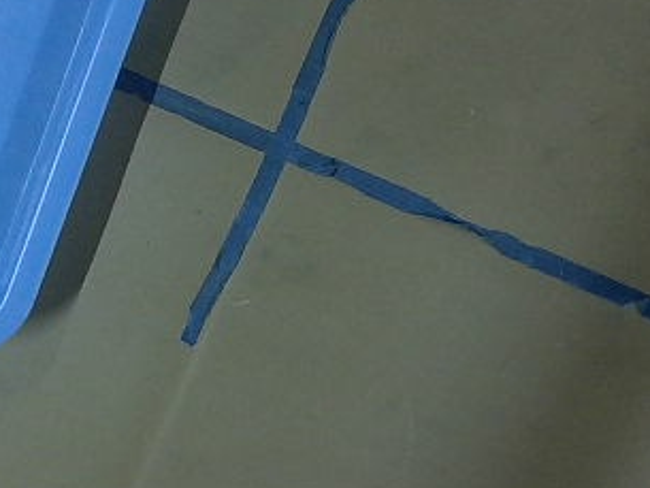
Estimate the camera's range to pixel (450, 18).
43.8 cm
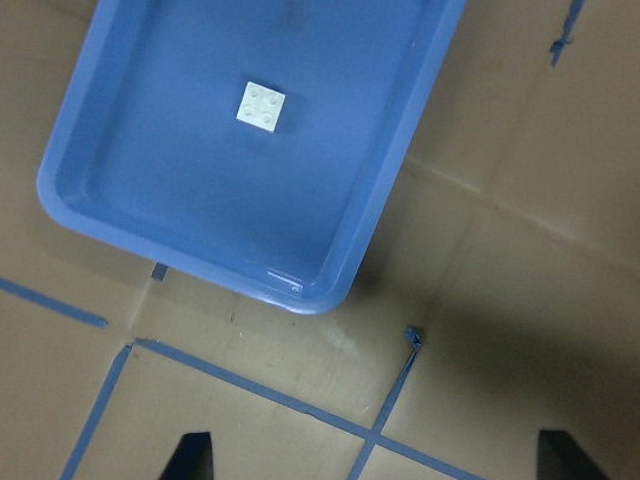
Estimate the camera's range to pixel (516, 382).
51.6 cm
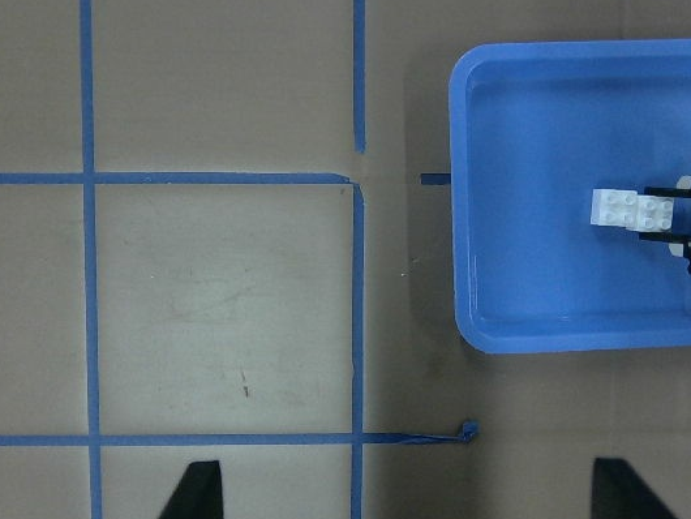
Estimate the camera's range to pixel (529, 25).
52.9 cm
